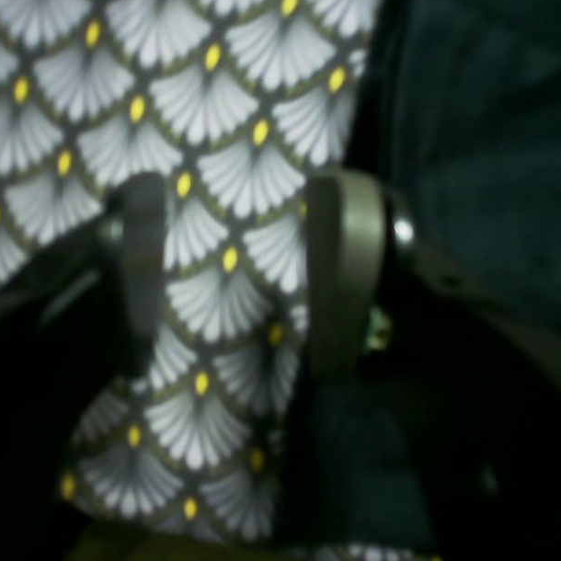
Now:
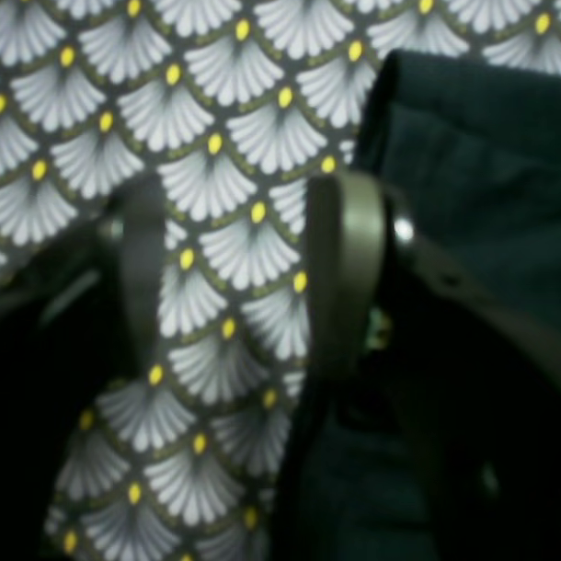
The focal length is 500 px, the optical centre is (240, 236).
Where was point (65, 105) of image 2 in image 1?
[46, 18]
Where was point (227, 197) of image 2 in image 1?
[226, 115]
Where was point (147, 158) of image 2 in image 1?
[138, 73]
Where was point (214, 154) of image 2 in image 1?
[212, 68]
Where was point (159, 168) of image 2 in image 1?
[152, 85]
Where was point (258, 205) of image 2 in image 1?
[261, 124]
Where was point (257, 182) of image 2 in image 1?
[258, 99]
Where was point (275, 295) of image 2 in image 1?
[279, 222]
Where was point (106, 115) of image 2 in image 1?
[91, 28]
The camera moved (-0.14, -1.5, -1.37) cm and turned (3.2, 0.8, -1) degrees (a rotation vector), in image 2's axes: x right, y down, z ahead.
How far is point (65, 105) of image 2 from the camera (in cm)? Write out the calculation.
Same point in image 1: (46, 18)
Lens distortion: small
Corrected for the turn = (46, 18) rotated by (-3.2, -0.8, 1) degrees = (46, 46)
Disparity in y = 46 - 105 = -59 px
Pixels from centre = 46 - 236 = -190 px
Depth = (focal length * move down - pixels from centre * move ahead) / disparity = (500 * (-1.5) - (-190) * (-1.37)) / (-59) = (-750 - 260.3) / (-59) = -1010.3 / (-59) = 17.1 cm
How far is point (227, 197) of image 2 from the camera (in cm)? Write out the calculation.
Same point in image 1: (226, 115)
Lens distortion: small
Corrected for the turn = (226, 115) rotated by (-3.2, -0.8, 1) degrees = (221, 144)
Disparity in y = 144 - 197 = -53 px
Pixels from centre = 144 - 236 = -92 px
Depth = (focal length * move down - pixels from centre * move ahead) / disparity = (500 * (-1.5) - (-92) * (-1.37)) / (-53) = (-750 - 126.04) / (-53) = -876.04 / (-53) = 16.5 cm
